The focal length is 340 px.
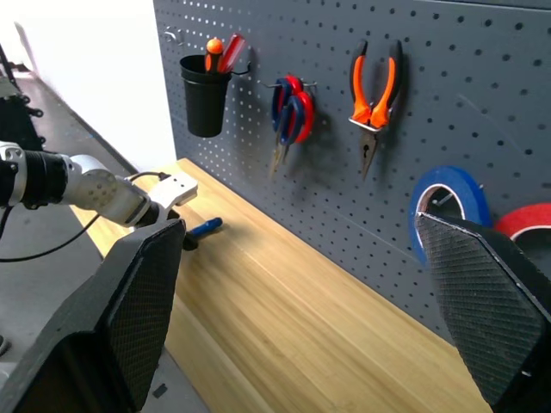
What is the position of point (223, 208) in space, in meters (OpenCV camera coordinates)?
(-0.099, 0.008, 0.683)

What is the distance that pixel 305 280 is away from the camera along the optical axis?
0.537 meters

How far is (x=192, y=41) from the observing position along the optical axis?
2.112ft

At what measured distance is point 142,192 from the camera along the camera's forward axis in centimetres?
47.6

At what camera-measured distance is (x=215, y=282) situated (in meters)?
0.533

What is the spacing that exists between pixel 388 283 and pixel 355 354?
13.5 centimetres

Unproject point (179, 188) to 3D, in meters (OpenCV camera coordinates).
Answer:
(-0.147, -0.027, 0.535)

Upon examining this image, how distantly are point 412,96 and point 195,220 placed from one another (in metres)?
0.438

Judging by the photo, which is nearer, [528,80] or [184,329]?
[528,80]

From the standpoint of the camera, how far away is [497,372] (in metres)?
0.070

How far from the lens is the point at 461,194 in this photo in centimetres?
34.8

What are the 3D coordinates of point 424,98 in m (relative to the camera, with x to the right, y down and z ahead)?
(0.163, -0.115, 0.363)

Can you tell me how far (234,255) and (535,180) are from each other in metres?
0.426

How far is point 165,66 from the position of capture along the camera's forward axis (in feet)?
2.530

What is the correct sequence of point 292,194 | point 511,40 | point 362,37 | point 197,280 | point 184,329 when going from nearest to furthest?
1. point 511,40
2. point 362,37
3. point 184,329
4. point 197,280
5. point 292,194

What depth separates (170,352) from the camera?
44.0cm

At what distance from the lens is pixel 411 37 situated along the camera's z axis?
34.9cm

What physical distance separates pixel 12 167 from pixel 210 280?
0.993 ft

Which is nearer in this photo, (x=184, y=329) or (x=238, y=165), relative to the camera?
(x=184, y=329)

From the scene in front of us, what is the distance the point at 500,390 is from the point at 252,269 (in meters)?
0.497

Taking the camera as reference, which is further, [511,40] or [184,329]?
[184,329]

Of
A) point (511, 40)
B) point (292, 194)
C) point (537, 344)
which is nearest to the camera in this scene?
point (537, 344)

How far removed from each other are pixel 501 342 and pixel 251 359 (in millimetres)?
406
